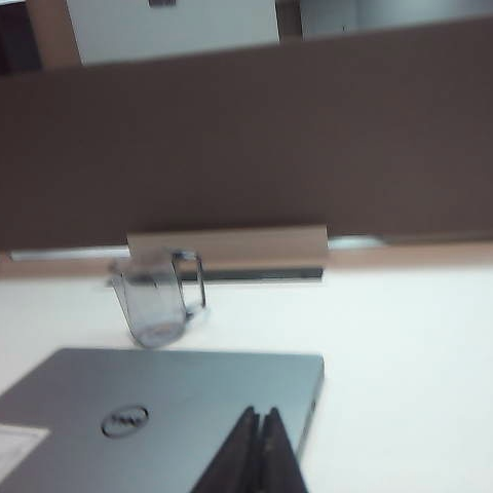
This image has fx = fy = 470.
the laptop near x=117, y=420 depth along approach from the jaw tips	21.3 cm
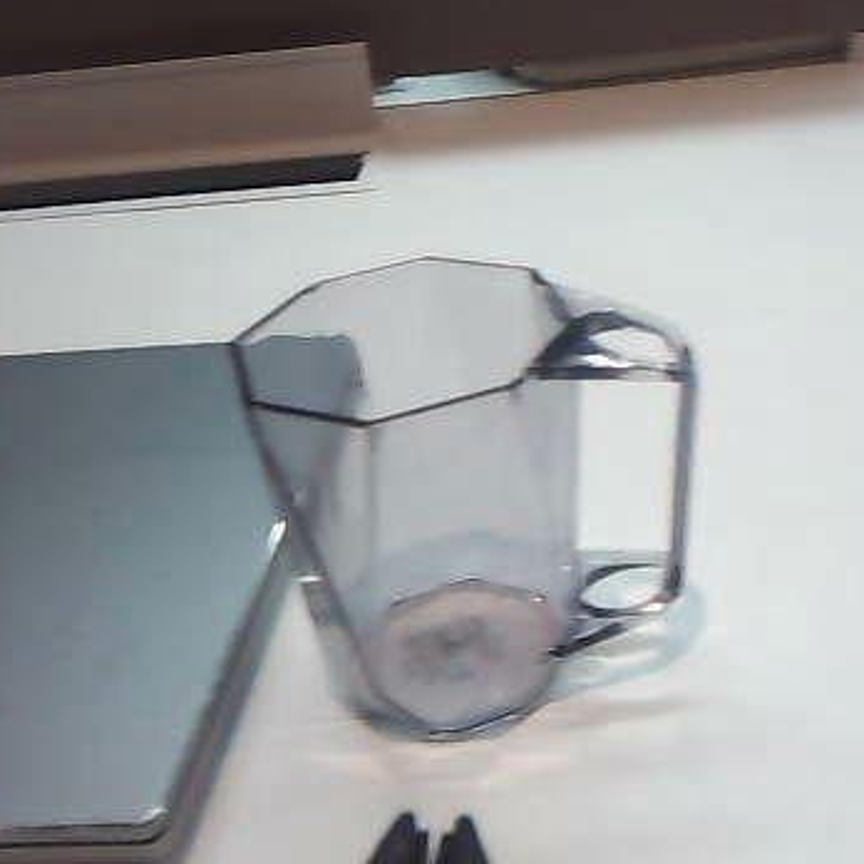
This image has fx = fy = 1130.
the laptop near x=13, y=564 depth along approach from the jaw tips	20.3 cm
